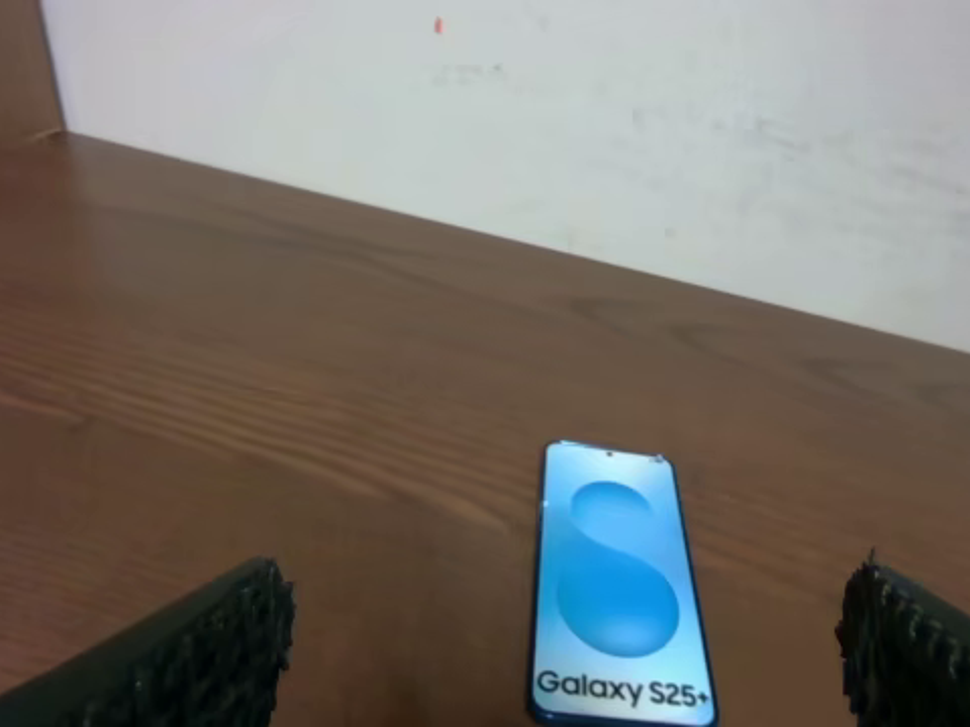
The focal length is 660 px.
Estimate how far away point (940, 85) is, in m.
0.510
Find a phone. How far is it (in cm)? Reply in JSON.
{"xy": [619, 673], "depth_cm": 26.2}
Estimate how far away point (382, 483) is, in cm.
33.2
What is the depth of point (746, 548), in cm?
34.7
